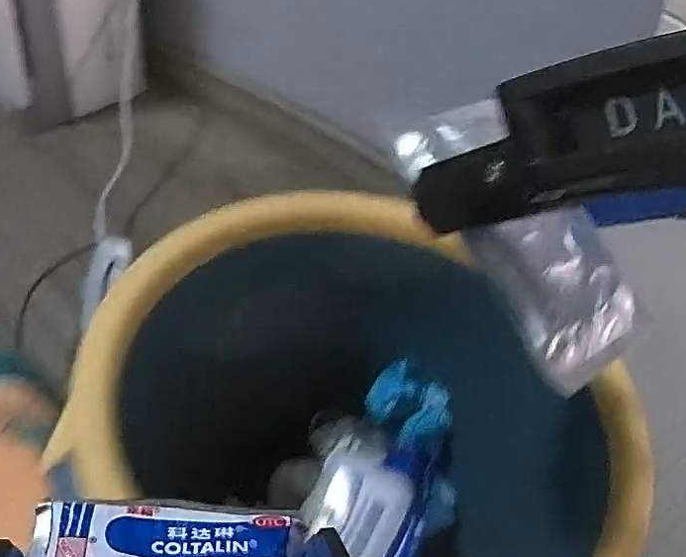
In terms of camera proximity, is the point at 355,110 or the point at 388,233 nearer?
the point at 388,233

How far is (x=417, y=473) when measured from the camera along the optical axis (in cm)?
36.8

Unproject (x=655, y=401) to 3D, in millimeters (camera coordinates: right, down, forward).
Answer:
(248, 78, 423)

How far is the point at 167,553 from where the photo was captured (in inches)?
3.92

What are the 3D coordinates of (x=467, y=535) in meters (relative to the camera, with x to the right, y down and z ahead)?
(0.093, 0.168, 0.387)

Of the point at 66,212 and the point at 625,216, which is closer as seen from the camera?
the point at 625,216

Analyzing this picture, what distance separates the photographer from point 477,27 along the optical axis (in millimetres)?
593

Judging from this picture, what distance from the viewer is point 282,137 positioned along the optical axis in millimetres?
861

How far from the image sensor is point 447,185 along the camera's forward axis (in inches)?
5.96

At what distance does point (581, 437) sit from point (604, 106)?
230mm

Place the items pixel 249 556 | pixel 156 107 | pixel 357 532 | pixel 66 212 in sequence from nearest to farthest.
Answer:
1. pixel 249 556
2. pixel 357 532
3. pixel 66 212
4. pixel 156 107

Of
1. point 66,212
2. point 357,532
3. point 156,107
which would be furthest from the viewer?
point 156,107

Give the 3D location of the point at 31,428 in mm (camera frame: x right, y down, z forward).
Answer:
(-133, 63, 231)

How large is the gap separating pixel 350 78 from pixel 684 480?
0.574m

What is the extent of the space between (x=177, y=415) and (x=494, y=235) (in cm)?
20.9

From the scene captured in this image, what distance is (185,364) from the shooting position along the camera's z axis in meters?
0.301

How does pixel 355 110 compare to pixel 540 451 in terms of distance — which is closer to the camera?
pixel 540 451

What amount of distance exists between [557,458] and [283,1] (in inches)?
26.28

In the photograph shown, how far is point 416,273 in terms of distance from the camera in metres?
0.351

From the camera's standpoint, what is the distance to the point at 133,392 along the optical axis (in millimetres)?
244

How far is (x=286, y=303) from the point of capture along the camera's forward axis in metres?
0.347

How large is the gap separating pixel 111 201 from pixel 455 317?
21.17 inches

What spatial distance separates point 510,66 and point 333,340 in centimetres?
38.3
